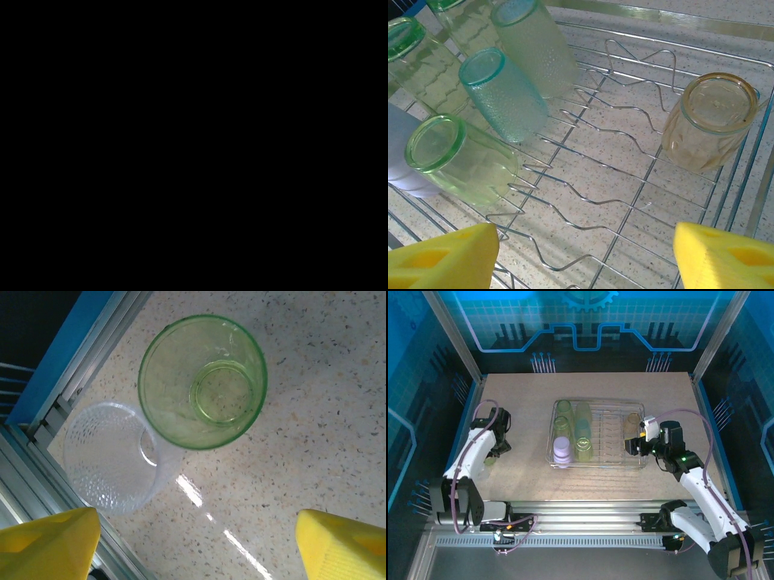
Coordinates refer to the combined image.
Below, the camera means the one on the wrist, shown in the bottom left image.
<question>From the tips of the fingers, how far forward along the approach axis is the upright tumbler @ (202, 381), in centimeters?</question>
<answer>Close to 13.7 cm.</answer>
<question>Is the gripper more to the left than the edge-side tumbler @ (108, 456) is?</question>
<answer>no</answer>
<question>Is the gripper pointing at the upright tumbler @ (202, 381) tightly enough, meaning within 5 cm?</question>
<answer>yes</answer>
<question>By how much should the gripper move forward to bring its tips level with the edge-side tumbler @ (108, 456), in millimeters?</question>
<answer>That'd be 95 mm.</answer>
